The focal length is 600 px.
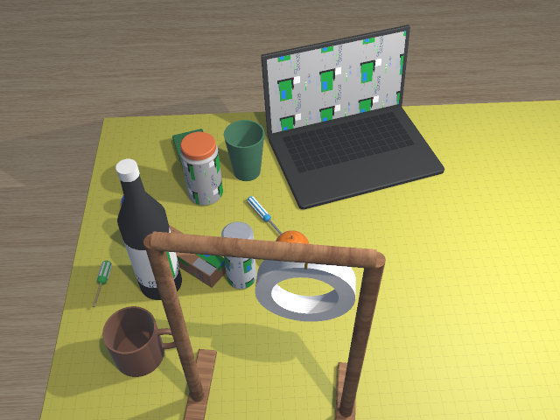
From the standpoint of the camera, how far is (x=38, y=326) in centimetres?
194.4

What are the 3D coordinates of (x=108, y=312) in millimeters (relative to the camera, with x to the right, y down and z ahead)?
(-298, 179, 1039)

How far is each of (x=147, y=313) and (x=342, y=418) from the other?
1.131 ft

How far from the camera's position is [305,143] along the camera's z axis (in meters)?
1.288

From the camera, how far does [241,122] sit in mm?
1197

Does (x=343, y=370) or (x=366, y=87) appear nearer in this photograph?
(x=343, y=370)

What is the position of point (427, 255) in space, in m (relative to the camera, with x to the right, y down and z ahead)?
(0.275, 0.084, 1.112)

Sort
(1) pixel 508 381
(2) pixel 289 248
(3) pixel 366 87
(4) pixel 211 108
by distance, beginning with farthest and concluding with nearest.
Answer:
(4) pixel 211 108
(3) pixel 366 87
(1) pixel 508 381
(2) pixel 289 248

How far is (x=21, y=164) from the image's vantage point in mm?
2420

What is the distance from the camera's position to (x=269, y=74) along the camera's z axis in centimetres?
120.0

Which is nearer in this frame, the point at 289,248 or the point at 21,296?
the point at 289,248

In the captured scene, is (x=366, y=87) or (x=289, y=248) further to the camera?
(x=366, y=87)

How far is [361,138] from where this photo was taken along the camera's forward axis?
129.5 cm

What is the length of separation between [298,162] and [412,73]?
5.632 feet

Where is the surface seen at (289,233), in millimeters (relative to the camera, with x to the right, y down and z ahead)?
(17, 42, 1074)

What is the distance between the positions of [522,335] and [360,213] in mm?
368

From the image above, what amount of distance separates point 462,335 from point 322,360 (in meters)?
0.242

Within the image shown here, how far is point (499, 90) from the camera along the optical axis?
268.8 centimetres

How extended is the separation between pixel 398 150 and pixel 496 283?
357 millimetres

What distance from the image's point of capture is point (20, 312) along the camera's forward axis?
1978 millimetres

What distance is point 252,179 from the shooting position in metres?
1.236

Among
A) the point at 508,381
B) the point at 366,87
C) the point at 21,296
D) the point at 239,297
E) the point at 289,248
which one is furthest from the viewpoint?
the point at 21,296

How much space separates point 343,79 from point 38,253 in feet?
4.576
